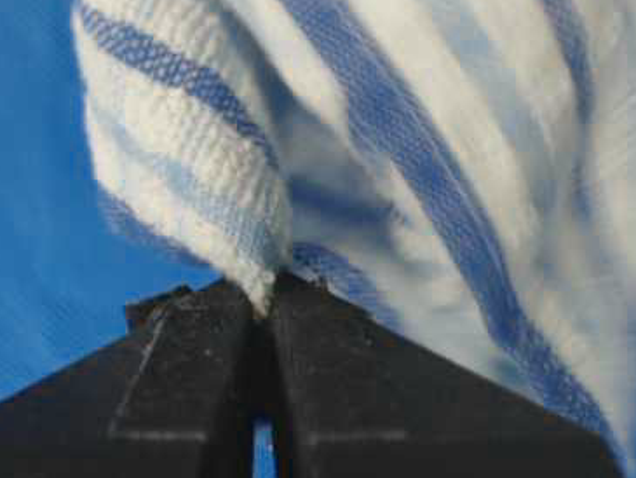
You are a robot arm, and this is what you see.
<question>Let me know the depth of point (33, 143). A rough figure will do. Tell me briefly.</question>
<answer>Estimated at 213 millimeters.</answer>
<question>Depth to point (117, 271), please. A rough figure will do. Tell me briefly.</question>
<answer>215 millimeters from the camera.</answer>
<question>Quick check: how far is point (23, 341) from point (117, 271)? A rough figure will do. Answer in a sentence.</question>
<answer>My estimate is 23 millimeters.</answer>
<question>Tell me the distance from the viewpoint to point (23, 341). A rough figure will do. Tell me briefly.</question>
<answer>Around 215 millimeters.</answer>
